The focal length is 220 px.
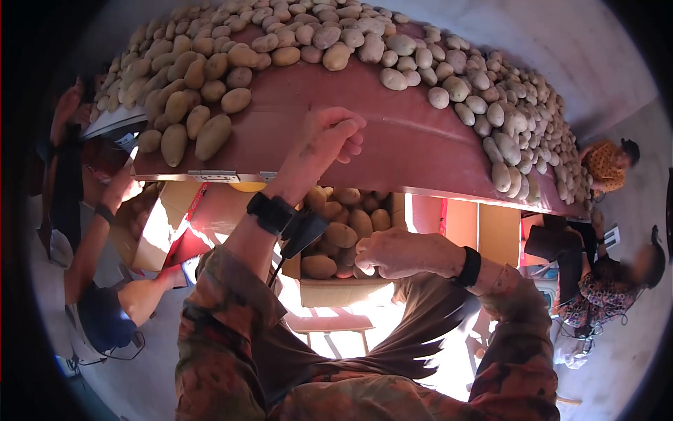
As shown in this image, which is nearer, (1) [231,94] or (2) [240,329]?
(2) [240,329]

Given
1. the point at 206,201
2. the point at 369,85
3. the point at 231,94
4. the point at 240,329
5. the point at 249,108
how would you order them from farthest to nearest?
the point at 206,201, the point at 369,85, the point at 249,108, the point at 231,94, the point at 240,329

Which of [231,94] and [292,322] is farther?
[292,322]

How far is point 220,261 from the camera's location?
0.184 m

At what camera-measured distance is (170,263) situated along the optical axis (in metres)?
0.520

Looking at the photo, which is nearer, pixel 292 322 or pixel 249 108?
pixel 249 108

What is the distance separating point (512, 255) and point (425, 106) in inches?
26.40

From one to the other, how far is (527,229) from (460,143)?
2.394ft

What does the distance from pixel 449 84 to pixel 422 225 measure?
53.8 centimetres

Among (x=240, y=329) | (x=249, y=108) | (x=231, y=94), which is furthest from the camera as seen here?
(x=249, y=108)

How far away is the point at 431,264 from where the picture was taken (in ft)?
0.876

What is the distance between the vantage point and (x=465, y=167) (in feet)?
1.495

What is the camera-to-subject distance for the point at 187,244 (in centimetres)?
58.8

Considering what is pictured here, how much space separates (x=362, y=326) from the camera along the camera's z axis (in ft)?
2.297

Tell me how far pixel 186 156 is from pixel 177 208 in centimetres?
27.9

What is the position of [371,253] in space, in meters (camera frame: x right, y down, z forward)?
(0.023, 0.051, 0.306)

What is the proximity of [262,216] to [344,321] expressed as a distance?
2.011 ft

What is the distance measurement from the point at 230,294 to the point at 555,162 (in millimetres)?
1092

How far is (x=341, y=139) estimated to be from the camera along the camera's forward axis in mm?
232

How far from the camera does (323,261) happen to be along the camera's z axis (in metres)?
0.489

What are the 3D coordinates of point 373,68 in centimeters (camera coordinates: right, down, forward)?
(4.7, -37.6, 45.0)

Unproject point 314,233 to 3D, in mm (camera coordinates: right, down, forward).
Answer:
(-49, 18, 252)

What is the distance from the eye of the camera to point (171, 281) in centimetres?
48.1
